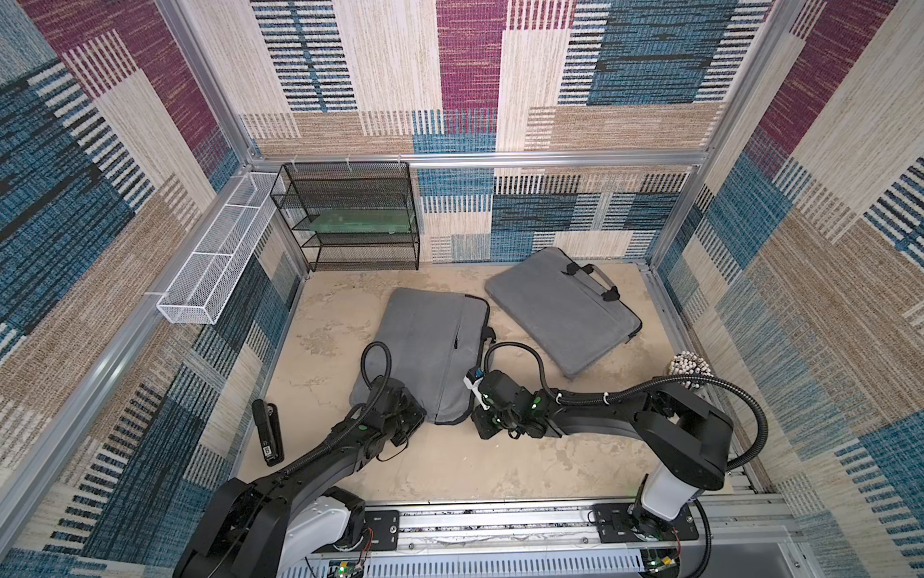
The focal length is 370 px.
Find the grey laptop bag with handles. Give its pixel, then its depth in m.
(576, 321), 1.036 m
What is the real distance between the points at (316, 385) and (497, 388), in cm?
53.6
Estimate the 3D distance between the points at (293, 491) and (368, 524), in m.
0.36
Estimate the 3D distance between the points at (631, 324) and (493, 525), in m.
0.64
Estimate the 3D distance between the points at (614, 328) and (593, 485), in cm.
42.1
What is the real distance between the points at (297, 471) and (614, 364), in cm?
81.0
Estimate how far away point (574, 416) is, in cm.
58.6
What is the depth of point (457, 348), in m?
0.99
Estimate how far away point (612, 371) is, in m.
0.98
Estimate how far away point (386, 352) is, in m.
0.73
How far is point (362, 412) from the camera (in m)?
0.69
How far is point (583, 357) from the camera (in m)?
0.99
